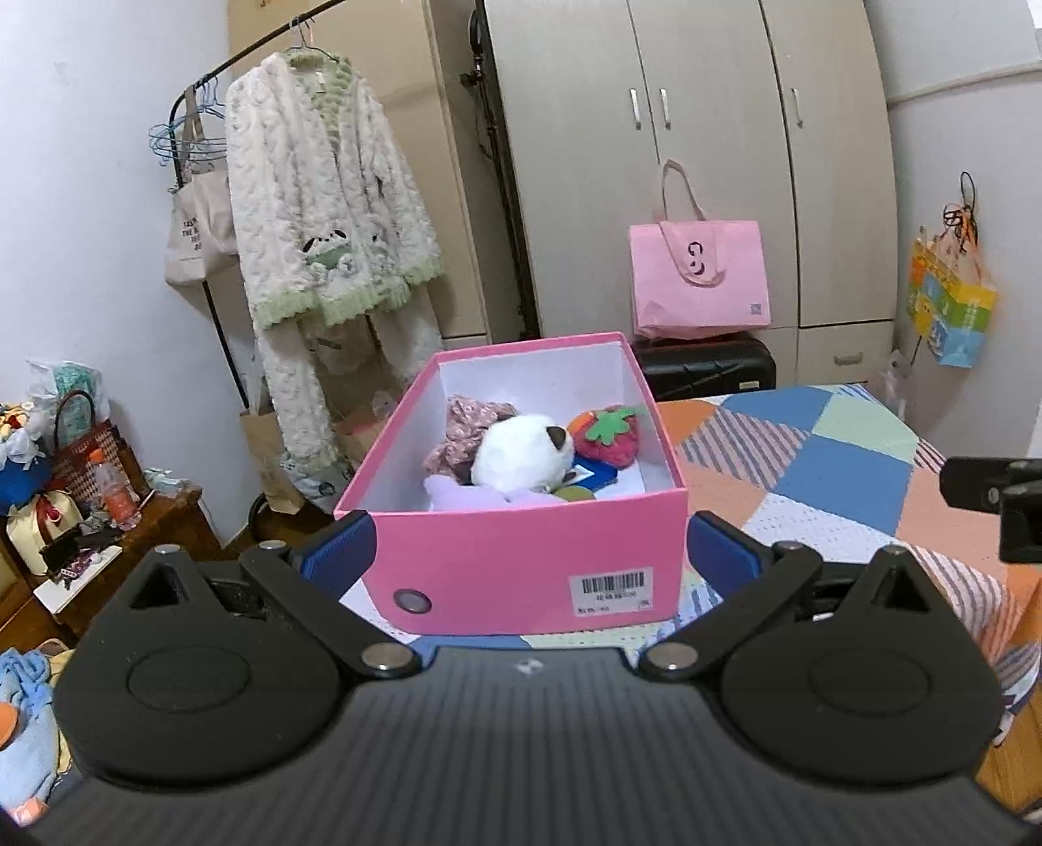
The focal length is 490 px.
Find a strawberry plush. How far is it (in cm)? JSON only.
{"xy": [609, 435], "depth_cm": 43.3}
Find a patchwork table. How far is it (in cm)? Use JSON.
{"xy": [839, 469], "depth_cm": 38.2}
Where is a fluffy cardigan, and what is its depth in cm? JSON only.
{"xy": [324, 213], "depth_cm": 88.1}
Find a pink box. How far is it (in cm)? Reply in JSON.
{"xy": [522, 554], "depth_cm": 25.9}
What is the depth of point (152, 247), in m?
1.022
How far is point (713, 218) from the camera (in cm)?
105.6
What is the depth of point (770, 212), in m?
1.028
